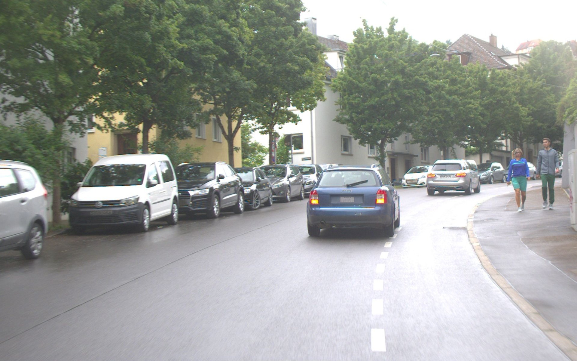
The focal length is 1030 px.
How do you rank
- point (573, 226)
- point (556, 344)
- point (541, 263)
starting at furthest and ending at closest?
1. point (573, 226)
2. point (541, 263)
3. point (556, 344)

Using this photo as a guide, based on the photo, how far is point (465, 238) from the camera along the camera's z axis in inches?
795

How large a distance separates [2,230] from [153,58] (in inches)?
647

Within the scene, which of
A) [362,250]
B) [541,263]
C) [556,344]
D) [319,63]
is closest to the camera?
[556,344]

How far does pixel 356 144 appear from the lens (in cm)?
6982

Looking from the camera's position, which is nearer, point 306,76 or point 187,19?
point 187,19

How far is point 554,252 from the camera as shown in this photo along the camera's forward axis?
54.3ft

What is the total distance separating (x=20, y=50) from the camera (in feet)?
89.4

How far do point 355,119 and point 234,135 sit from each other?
23.3 m

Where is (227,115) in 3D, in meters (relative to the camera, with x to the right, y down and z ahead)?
(-2.43, -2.50, 42.37)

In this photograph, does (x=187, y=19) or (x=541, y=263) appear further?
(x=187, y=19)

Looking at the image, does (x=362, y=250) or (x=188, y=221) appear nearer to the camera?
(x=362, y=250)

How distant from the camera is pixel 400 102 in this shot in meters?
62.9

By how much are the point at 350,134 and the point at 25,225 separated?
53.0 meters

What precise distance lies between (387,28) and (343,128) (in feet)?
23.7

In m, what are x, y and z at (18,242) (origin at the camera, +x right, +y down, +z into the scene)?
(-4.29, 1.05, 16.46)

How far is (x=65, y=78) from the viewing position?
24.1 m

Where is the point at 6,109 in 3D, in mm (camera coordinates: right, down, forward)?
(-6991, -1680, 25704)

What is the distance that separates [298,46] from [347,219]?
21.6 metres

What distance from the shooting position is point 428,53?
2573 inches

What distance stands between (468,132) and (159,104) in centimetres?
4924

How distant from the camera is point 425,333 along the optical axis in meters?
9.32

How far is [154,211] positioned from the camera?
23678 millimetres
